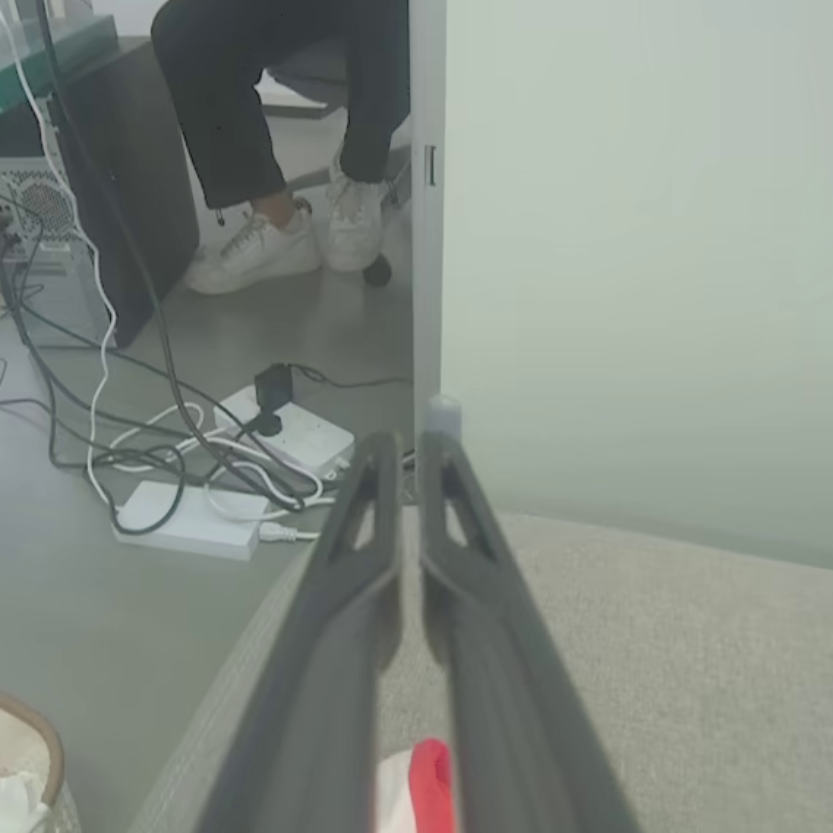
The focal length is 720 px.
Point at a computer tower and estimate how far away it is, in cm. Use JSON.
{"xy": [119, 122], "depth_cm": 125.6}
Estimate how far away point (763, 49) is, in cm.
50.8
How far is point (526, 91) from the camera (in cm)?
57.6
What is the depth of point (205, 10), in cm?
126.6
